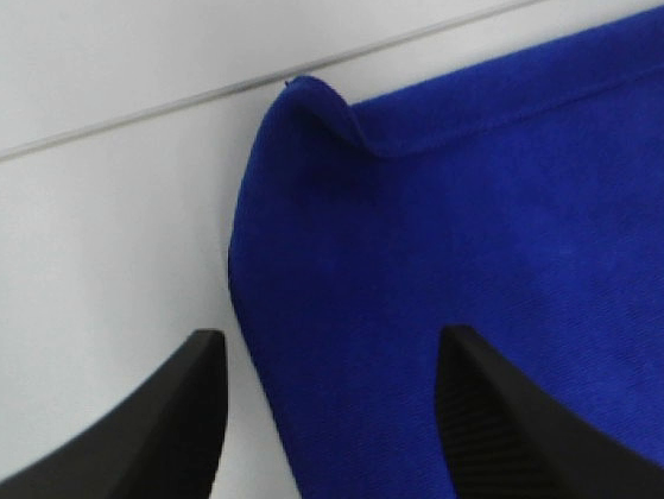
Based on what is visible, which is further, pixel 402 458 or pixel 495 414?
pixel 402 458

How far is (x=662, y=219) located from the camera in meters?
0.247

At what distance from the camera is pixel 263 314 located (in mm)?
229

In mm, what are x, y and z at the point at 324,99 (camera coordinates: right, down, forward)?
(-3, -58, 225)

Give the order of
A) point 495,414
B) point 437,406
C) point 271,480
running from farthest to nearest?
point 271,480 > point 437,406 > point 495,414

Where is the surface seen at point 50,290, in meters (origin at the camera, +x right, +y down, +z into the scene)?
(-0.107, 0.015, 0.226)

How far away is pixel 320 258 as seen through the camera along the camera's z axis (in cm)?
23.3

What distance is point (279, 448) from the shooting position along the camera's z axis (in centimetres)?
22.8

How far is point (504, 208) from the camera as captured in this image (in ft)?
0.796

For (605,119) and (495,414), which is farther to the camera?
(605,119)

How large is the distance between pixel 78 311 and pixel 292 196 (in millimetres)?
93

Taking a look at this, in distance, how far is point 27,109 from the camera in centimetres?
23.0

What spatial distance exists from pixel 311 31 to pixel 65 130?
10.7 cm

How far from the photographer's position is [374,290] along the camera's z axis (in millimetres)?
234

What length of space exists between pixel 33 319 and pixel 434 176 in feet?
0.545

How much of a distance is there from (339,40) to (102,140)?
105 mm

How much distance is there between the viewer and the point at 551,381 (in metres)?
0.237

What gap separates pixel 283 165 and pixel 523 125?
0.339ft

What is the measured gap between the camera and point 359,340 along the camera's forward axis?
0.232m

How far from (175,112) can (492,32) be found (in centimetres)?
13.9

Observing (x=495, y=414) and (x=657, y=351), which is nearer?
(x=495, y=414)

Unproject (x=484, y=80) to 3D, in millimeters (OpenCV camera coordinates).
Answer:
(64, -72, 245)

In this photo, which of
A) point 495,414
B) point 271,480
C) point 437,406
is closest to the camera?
point 495,414
